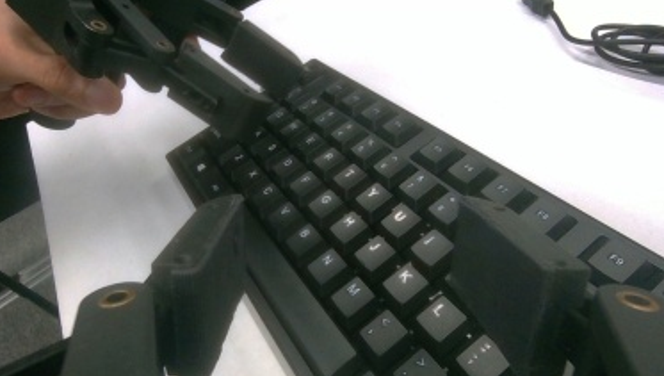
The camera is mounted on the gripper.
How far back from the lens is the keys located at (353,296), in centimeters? Roughly 15.5 cm
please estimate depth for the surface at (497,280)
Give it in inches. Roughly 3.2 in
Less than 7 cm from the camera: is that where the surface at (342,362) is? Nope
